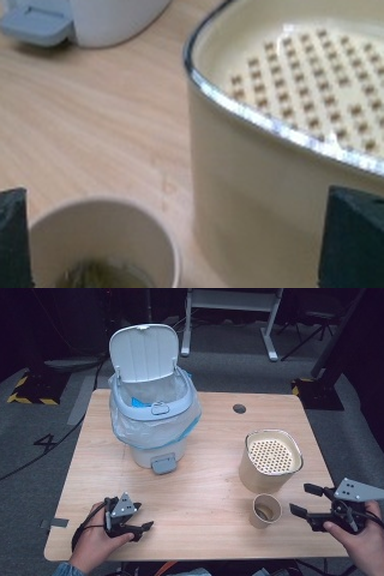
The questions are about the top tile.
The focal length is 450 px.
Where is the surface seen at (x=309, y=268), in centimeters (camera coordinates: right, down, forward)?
(5.5, 6.0, 21.7)

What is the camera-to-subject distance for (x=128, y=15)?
1.392 ft

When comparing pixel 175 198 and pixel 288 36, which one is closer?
pixel 288 36

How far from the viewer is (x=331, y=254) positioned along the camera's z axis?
0.10m

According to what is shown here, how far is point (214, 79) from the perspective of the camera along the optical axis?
224 millimetres

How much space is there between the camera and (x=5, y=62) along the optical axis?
41.2 cm

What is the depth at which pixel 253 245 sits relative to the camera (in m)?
0.23

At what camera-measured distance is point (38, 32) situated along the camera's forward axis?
0.40 m

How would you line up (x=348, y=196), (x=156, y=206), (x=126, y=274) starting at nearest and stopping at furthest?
(x=348, y=196) < (x=126, y=274) < (x=156, y=206)

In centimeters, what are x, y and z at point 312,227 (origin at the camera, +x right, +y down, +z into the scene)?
(5.2, 3.6, 19.8)

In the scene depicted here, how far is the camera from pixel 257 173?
19.7 centimetres

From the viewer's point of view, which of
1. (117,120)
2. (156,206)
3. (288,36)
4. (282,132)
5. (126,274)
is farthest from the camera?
(117,120)

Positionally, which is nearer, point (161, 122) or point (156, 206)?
point (156, 206)

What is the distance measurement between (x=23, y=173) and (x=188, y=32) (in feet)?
0.75

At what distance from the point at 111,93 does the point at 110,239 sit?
19.6cm

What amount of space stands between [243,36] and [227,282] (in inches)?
5.47

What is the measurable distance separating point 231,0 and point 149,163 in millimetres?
137

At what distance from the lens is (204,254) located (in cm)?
27.3

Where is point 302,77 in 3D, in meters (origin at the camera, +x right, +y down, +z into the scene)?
(0.055, -0.033, 0.236)

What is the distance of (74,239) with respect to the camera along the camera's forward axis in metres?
0.21

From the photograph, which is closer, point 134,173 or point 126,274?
point 126,274

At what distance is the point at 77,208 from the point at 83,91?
20.8 centimetres

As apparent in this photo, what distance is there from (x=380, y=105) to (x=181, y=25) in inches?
11.19
